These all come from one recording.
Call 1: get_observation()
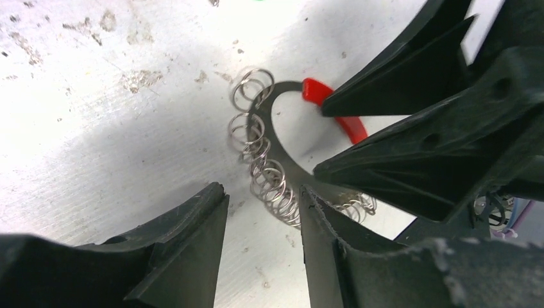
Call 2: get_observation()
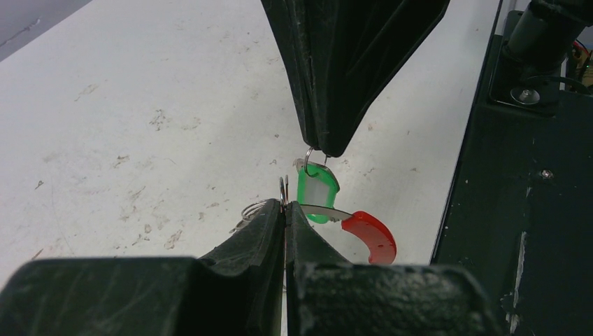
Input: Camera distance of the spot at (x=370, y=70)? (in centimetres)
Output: 12.1 centimetres.
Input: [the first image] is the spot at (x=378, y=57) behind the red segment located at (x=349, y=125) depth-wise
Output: Nope
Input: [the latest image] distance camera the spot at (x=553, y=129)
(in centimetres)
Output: Somewhere near 32.8 centimetres.
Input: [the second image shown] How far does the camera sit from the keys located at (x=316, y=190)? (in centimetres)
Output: Estimated at 15.1 centimetres.
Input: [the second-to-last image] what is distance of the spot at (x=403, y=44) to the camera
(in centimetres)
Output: The spot at (x=403, y=44) sits about 16.1 centimetres away.
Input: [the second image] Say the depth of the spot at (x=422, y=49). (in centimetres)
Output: Looks like 42.1 centimetres.
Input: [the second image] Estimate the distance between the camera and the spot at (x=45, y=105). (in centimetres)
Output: I'd estimate 42.5 centimetres.
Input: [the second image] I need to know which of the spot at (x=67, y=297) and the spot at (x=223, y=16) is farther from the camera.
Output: It's the spot at (x=223, y=16).
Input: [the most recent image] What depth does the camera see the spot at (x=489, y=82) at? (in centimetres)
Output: That's 37.0 centimetres.
